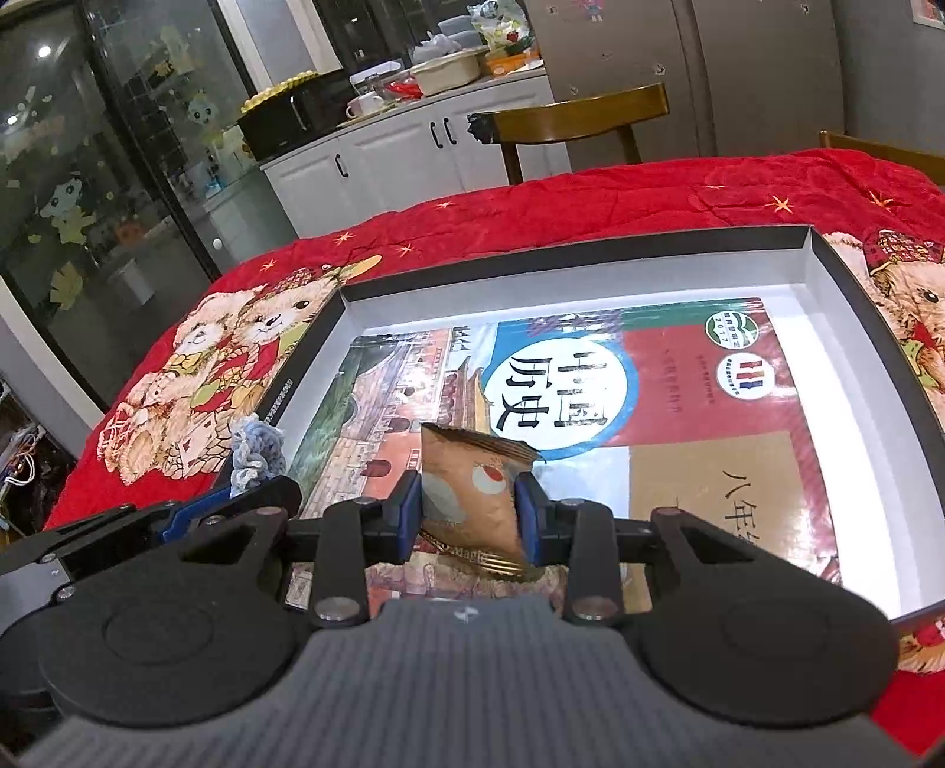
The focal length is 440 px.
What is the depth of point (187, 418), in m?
0.331
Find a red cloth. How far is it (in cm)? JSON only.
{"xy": [795, 182], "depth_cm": 29.9}
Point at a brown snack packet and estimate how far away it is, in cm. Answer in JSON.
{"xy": [471, 470], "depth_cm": 13.6}
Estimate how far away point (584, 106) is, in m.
0.787
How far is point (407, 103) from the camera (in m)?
1.502
